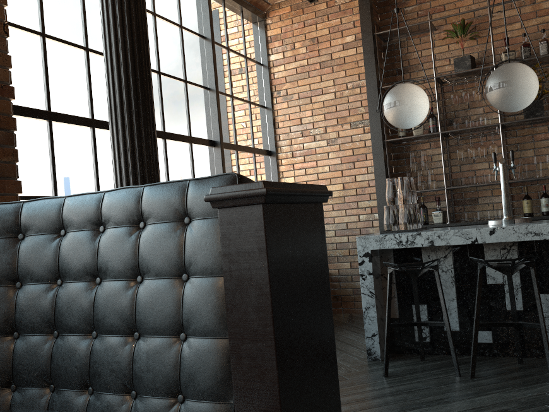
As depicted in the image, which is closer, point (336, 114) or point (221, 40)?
point (221, 40)

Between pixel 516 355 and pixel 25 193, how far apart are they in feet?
11.1

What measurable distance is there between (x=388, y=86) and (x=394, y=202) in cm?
212

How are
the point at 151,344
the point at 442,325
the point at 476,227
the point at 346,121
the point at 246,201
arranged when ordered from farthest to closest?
the point at 346,121 > the point at 476,227 > the point at 442,325 > the point at 151,344 > the point at 246,201

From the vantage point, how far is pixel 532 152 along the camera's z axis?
5.71m

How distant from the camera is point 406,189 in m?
4.25

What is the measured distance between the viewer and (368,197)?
19.8 feet

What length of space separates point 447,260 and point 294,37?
348 cm

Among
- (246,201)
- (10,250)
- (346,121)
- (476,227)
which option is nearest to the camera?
(246,201)

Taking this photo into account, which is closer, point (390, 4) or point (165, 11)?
point (165, 11)

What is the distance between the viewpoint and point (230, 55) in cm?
590

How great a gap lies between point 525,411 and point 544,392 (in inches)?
12.9

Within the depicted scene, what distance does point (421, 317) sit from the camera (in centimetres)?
409

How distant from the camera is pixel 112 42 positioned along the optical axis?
2.40 m

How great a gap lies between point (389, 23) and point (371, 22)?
0.40m

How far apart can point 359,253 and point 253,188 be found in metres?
2.74

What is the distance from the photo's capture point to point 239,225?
1.49m

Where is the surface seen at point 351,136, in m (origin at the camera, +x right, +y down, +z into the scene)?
(0.84, -0.76, 6.13)

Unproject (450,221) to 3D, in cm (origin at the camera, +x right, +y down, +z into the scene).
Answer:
(178, 15, 572)

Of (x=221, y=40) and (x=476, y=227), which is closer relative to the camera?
(x=476, y=227)

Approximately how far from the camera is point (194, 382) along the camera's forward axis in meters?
1.57

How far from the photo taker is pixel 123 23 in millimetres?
2396

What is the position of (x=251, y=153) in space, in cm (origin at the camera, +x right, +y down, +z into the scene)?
(-25, -57, 611)
